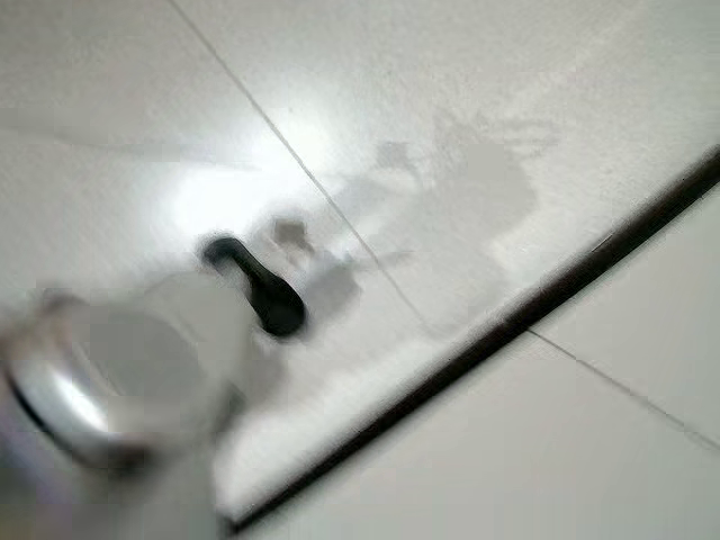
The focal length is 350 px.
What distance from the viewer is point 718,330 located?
329mm

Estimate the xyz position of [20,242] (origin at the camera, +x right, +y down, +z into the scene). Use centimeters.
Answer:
(-21.8, -0.5, 25.1)

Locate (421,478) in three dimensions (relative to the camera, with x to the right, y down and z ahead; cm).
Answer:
(7.2, 19.3, 30.4)

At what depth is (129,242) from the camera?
0.264 metres

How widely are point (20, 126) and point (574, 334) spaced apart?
470mm

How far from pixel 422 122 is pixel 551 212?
14.4 cm

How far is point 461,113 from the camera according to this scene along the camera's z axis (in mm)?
307

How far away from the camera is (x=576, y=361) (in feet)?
1.078

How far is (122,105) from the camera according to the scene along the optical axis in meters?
0.261

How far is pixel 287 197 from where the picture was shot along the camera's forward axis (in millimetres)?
283

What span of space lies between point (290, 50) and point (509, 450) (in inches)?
14.92

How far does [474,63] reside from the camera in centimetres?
30.7

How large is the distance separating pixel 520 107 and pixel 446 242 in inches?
5.33

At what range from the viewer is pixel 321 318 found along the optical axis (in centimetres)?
29.3

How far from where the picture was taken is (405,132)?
299 mm

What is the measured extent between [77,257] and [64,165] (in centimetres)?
6.5

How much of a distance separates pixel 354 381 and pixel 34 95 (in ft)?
1.037

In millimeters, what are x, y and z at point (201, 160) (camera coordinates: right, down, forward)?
(-102, -68, 272)
